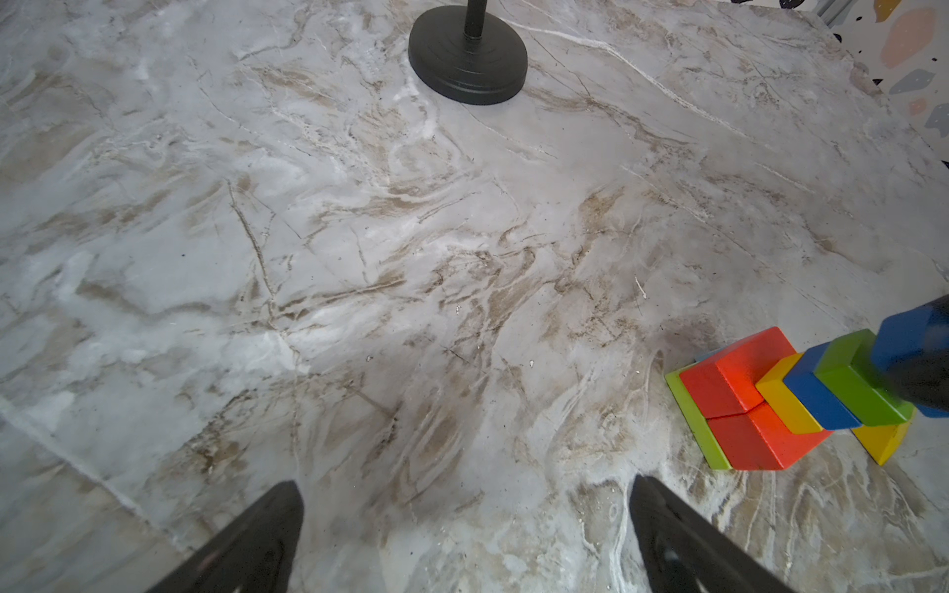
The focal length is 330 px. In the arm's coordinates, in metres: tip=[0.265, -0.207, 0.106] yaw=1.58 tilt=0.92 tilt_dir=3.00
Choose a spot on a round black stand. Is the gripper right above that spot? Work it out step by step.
Round black stand: at (466, 50)
Where the gripper would land: (432, 493)
Offset right in the picture ≈ 0.016 m
Offset up in the picture ≈ 0.335 m
Picture right, in the arm's axes = (cos(yaw), sin(yaw)) = (cos(1.58), sin(1.58)) = (-0.009, 1.000)
Picture up, in the arm's axes = (-sin(yaw), cos(yaw)) = (-1.000, -0.009)
Move = offset right * picture right + offset up * picture up = 0.016 * (-0.009, 1.000) + 0.335 * (-1.000, -0.009) = (-0.335, 0.013) m
Target = tip + move = (0.265, -0.207) + (-0.335, 0.013) = (-0.070, -0.194) m
Length of the move = sqrt((-0.335)^2 + 0.013^2) = 0.335 m
Lined up (within 0.02 m)? 0.335 >= 0.02, so no
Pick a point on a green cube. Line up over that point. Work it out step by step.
Green cube: at (845, 371)
Where the gripper would land: (432, 493)
Offset right in the picture ≈ 0.175 m
Offset up in the picture ≈ 0.045 m
Picture right, in the arm's axes = (cos(yaw), sin(yaw)) = (cos(1.58), sin(1.58)) = (-0.009, 1.000)
Picture up, in the arm's axes = (-sin(yaw), cos(yaw)) = (-1.000, -0.009)
Move = offset right * picture right + offset up * picture up = 0.175 * (-0.009, 1.000) + 0.045 * (-1.000, -0.009) = (-0.047, 0.175) m
Target = tip + move = (0.265, -0.207) + (-0.047, 0.175) = (0.218, -0.032) m
Length of the move = sqrt((-0.047)^2 + 0.175^2) = 0.181 m
Lined up already (within 0.02 m)? 0.181 >= 0.02, so no
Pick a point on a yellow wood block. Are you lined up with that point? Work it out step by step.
Yellow wood block: at (789, 408)
Where the gripper would land: (432, 493)
Offset right in the picture ≈ 0.183 m
Offset up in the picture ≈ 0.036 m
Picture right, in the arm's axes = (cos(yaw), sin(yaw)) = (cos(1.58), sin(1.58)) = (-0.009, 1.000)
Picture up, in the arm's axes = (-sin(yaw), cos(yaw)) = (-1.000, -0.009)
Move = offset right * picture right + offset up * picture up = 0.183 * (-0.009, 1.000) + 0.036 * (-1.000, -0.009) = (-0.038, 0.183) m
Target = tip + move = (0.265, -0.207) + (-0.038, 0.183) = (0.227, -0.024) m
Length of the move = sqrt((-0.038)^2 + 0.183^2) = 0.187 m
Lined up (within 0.02 m)? 0.187 >= 0.02, so no
